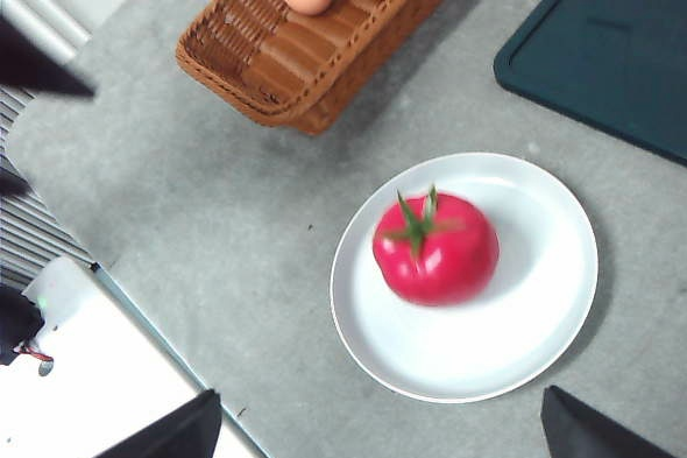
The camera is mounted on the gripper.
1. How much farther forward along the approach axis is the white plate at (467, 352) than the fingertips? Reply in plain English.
About 20.5 cm along the axis.
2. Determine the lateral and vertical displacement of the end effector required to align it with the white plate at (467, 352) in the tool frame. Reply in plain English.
It's 5.7 cm to the right and 10.1 cm down in the gripper's frame.
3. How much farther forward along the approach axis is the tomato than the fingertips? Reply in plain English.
About 20.6 cm along the axis.
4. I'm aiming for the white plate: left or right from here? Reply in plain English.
The answer is right.
